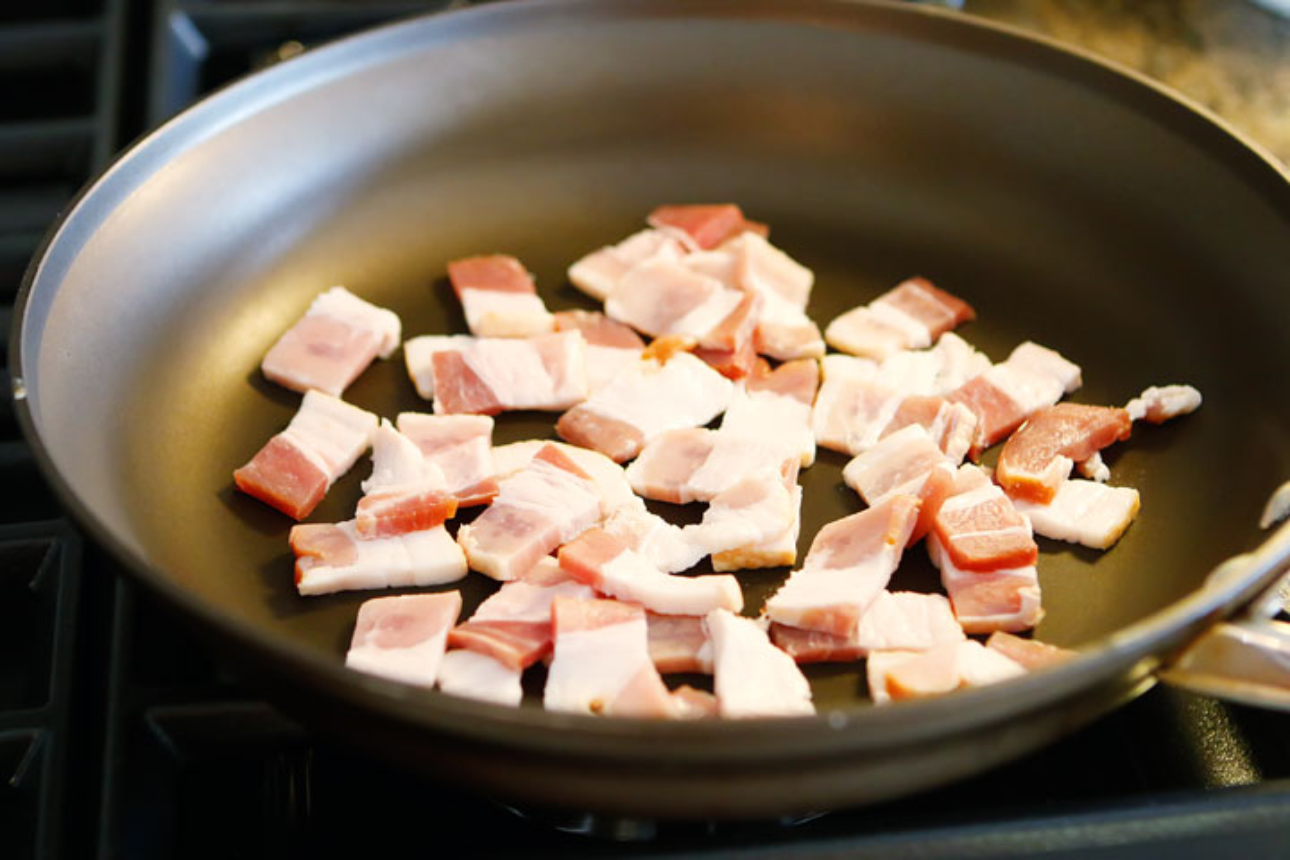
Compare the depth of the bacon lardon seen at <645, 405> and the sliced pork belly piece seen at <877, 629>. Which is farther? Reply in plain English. Comparing the bacon lardon seen at <645, 405> with the sliced pork belly piece seen at <877, 629>, the object at greater depth is the bacon lardon.
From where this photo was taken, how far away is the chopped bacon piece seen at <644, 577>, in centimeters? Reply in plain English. From where the picture was taken, the chopped bacon piece seen at <644, 577> is about 41.6 centimeters away.
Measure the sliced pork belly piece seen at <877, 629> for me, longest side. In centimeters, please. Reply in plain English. In real life, the sliced pork belly piece seen at <877, 629> is about 3.7 centimeters long.
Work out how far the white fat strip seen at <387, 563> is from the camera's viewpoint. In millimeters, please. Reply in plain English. The estimated depth of the white fat strip seen at <387, 563> from the camera is 423 millimeters.
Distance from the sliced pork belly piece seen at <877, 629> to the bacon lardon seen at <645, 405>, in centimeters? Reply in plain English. The sliced pork belly piece seen at <877, 629> lies at a distance from the bacon lardon seen at <645, 405> of about 9.1 centimeters.
